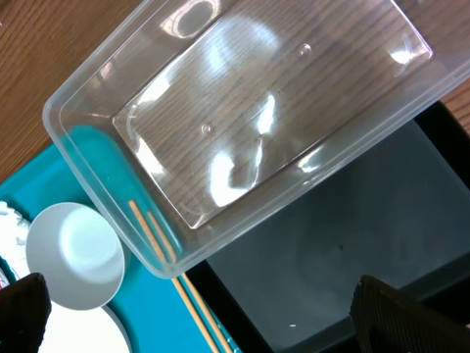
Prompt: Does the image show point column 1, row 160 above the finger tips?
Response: yes

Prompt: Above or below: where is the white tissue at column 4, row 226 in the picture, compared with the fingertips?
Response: above

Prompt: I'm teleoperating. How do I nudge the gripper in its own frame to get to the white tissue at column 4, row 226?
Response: 0.238 m left / 0.145 m down / 0.250 m forward

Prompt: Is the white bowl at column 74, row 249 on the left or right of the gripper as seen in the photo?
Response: left

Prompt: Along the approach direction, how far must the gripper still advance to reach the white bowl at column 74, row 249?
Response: about 0.241 m

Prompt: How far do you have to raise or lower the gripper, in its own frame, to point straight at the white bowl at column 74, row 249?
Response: 0.172 m down

